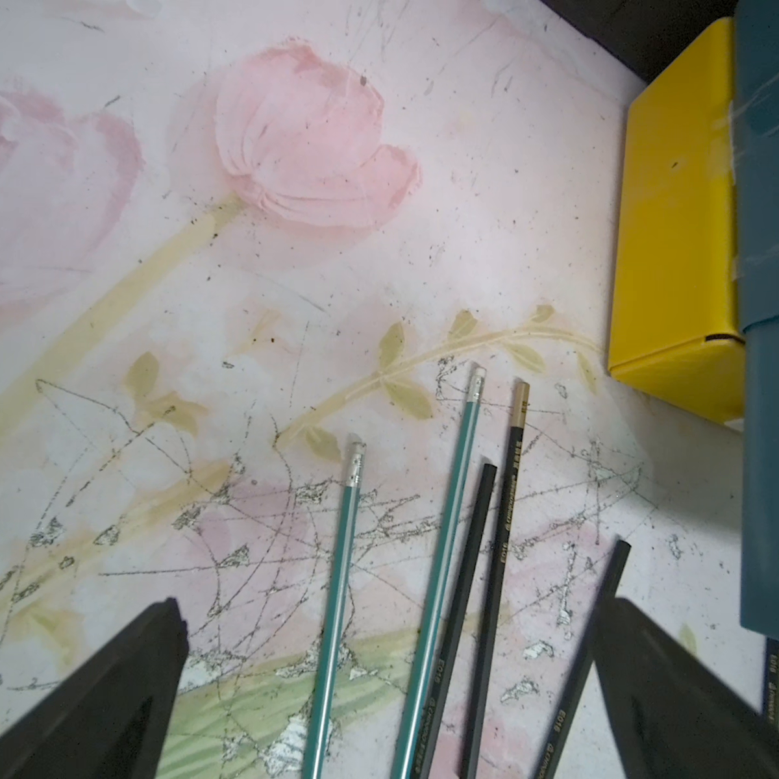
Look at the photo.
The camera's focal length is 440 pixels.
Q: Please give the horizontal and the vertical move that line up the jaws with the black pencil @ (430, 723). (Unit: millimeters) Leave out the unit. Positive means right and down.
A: (18, 123)
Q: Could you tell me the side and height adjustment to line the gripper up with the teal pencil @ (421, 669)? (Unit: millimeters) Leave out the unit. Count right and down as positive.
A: (14, 108)
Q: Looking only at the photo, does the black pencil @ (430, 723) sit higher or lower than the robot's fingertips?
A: lower
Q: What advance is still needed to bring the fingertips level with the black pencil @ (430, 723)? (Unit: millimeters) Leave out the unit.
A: 44
